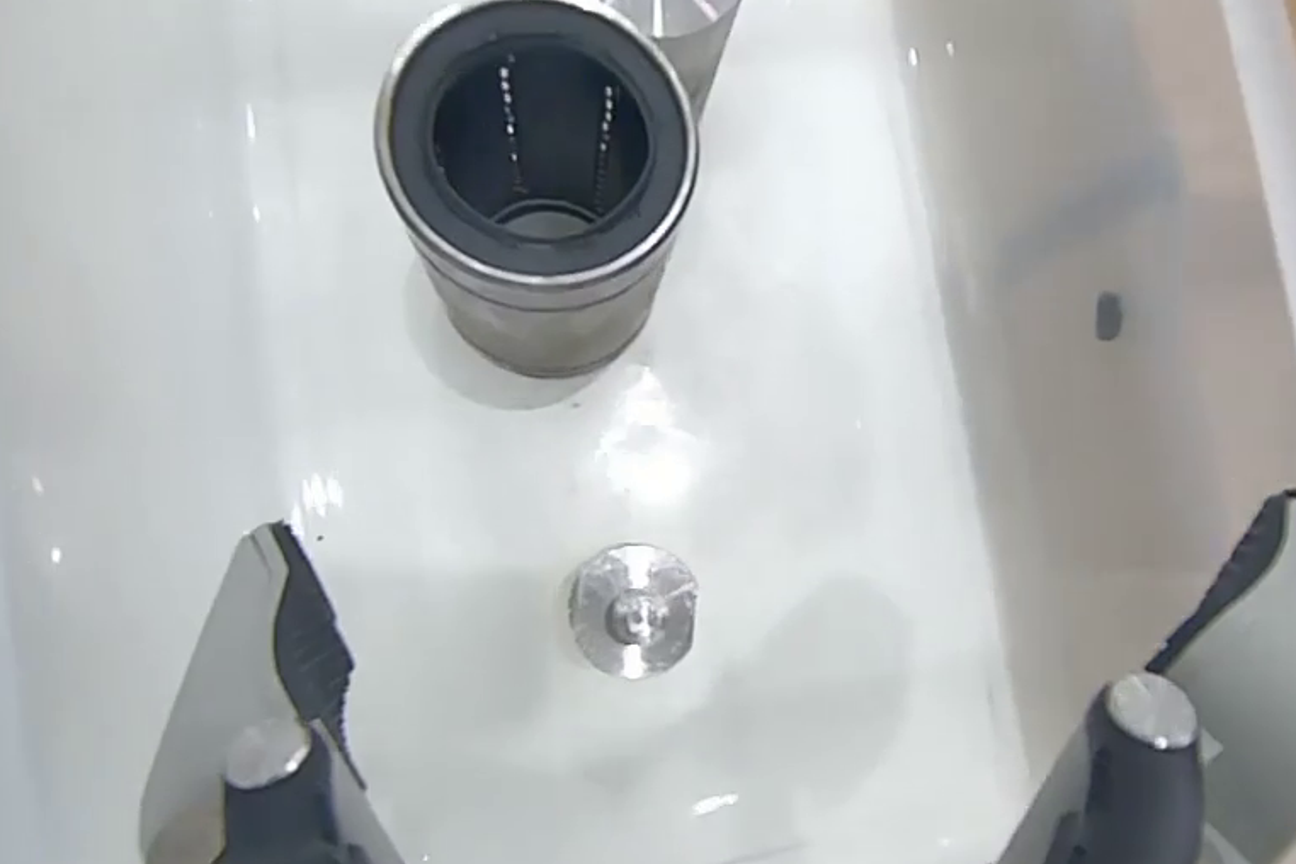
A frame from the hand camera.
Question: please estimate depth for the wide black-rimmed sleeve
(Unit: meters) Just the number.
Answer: 0.180

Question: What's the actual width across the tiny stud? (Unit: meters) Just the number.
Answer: 0.030

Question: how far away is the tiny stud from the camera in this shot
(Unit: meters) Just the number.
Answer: 0.193

